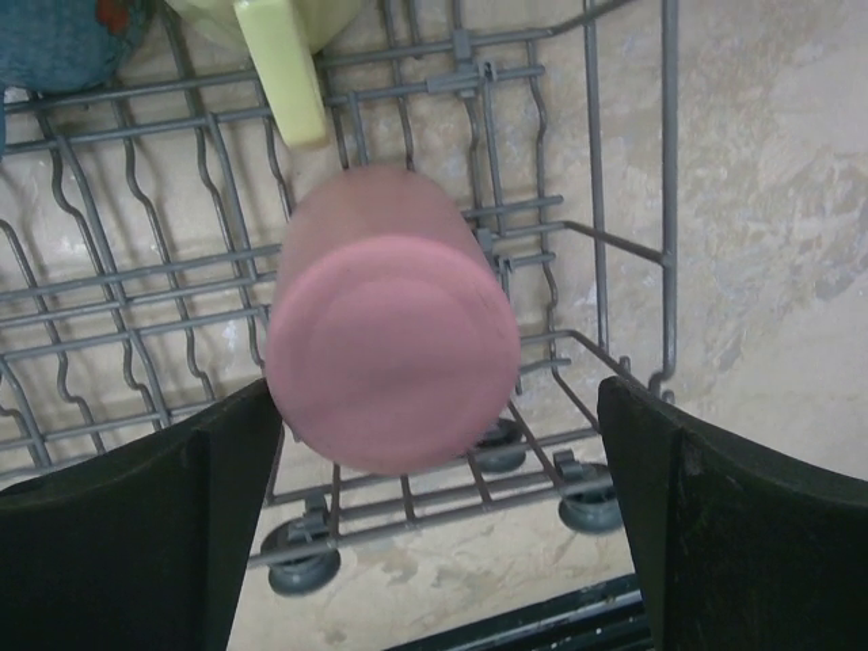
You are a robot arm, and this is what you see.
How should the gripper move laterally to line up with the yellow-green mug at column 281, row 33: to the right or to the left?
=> left
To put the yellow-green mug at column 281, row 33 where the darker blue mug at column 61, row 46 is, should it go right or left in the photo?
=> left
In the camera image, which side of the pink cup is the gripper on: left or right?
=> right
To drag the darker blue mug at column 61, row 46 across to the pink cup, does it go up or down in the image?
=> down
